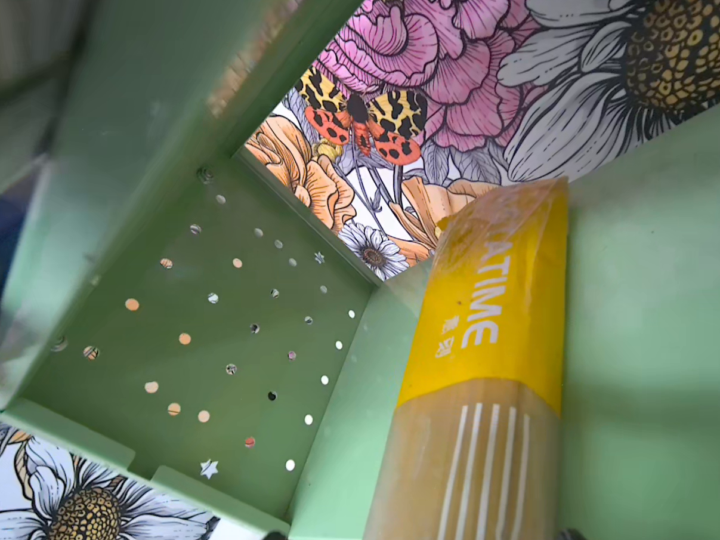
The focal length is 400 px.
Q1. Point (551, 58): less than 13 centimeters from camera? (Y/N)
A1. N.

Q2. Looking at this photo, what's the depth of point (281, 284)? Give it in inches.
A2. Around 11.7 inches.

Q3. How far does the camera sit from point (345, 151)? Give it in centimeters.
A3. Around 48.8 centimeters.

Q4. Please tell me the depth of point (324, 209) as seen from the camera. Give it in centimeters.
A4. Around 60.0 centimeters.

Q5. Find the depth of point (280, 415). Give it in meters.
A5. Around 0.259 meters.

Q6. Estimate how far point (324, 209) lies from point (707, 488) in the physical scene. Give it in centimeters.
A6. Around 54.4 centimeters.

